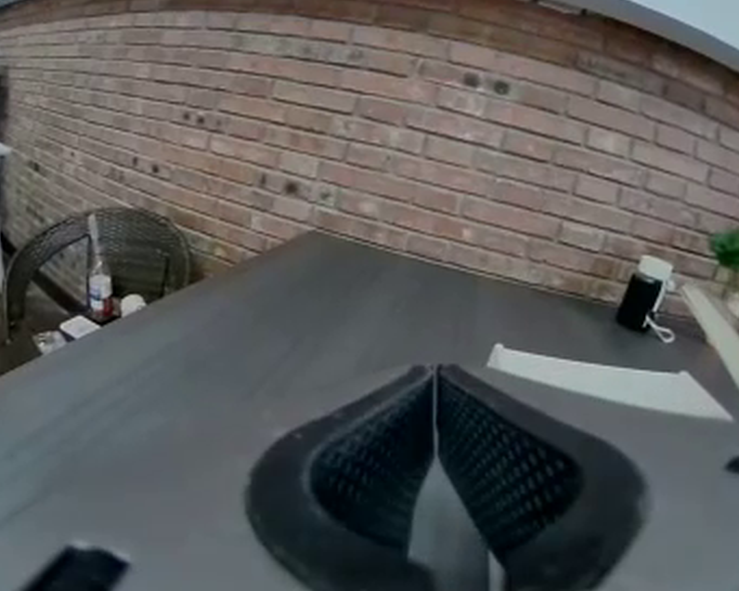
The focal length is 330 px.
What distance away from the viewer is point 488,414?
0.087 metres

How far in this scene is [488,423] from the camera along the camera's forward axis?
3.42 inches

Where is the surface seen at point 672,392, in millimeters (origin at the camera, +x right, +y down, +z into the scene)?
(316, 131, 273)

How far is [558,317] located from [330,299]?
1.435ft

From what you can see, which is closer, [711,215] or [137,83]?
[711,215]

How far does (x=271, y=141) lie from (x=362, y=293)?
0.504 meters

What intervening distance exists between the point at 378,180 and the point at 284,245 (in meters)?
0.264

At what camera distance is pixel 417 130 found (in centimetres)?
67.3

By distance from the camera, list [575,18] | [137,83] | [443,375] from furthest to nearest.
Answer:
[137,83], [575,18], [443,375]

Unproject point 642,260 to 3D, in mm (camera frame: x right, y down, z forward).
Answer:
(568, -40, 547)

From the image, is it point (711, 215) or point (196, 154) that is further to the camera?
point (196, 154)

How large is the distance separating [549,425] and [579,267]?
2.516 feet

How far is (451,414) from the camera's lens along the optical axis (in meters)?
0.104

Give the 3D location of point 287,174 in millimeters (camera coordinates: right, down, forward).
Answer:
(-221, -302, 803)

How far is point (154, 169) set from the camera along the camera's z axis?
93.0 centimetres

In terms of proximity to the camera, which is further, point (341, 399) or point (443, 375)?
point (341, 399)

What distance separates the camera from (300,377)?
36.7cm

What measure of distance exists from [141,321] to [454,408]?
40.7 cm

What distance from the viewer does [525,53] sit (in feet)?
1.743

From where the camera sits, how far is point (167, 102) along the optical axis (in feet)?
2.737

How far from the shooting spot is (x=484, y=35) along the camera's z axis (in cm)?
54.1

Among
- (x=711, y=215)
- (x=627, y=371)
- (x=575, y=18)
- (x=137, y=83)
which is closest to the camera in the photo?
(x=627, y=371)

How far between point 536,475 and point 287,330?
0.395 m
